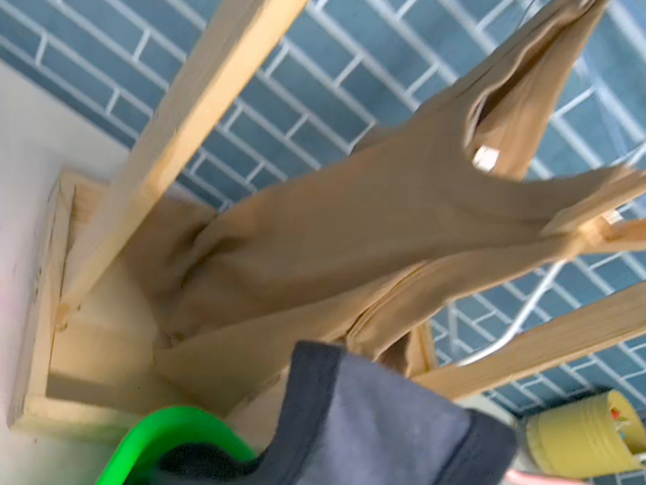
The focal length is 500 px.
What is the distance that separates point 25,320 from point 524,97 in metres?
0.441

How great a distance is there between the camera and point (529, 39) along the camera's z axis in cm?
42.1

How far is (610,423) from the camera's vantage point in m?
0.824

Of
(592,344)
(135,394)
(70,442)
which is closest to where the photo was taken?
(70,442)

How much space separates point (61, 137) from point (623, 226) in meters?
0.540

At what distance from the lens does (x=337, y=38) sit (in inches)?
20.52

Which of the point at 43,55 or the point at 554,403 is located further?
the point at 554,403

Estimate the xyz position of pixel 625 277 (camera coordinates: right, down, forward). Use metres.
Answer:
(0.384, 0.051, 0.740)

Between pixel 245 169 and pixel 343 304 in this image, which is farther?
pixel 245 169

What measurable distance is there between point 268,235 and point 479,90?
219 millimetres

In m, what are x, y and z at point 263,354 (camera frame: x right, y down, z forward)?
(-0.047, 0.080, 0.364)

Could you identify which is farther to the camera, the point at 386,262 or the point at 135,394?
the point at 135,394

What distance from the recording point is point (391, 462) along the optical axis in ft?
0.682

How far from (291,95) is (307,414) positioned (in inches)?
16.27

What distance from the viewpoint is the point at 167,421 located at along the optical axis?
0.361m

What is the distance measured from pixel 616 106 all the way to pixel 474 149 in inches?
9.89

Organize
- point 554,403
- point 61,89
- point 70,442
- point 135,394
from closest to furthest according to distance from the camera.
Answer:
point 70,442, point 135,394, point 61,89, point 554,403

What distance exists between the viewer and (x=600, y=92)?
1.851 ft

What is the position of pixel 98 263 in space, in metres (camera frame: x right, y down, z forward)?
(-0.176, 0.016, 0.363)

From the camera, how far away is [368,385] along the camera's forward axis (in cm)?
20.7

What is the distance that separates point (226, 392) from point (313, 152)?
0.302 m

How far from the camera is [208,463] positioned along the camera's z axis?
361 mm

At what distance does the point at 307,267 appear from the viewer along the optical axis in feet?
1.322
